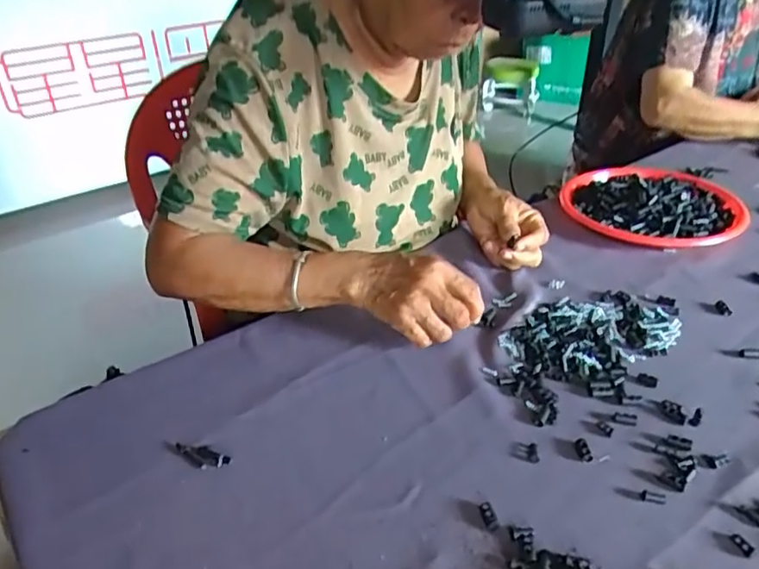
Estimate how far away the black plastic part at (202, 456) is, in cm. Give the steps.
Opposite edges: (176, 451), (230, 457)
Actual span ≈ 4.4 cm
Span in the image = √((230 − 176)² + (457 − 451)²) = 54 px
Focal length ≈ 600 px
Depth = focal length × actual span ÷ span in the image = 600 × 4.4 ÷ 54 = 48.9 cm
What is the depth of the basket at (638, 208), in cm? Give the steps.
Opposite edges: (558, 195), (750, 219)
Actual span ≈ 26.2 cm
Span in the image = √((750 − 558)² + (219 − 195)²) = 193 px
Depth = focal length × actual span ÷ span in the image = 600 × 26.2 ÷ 193 = 81.5 cm
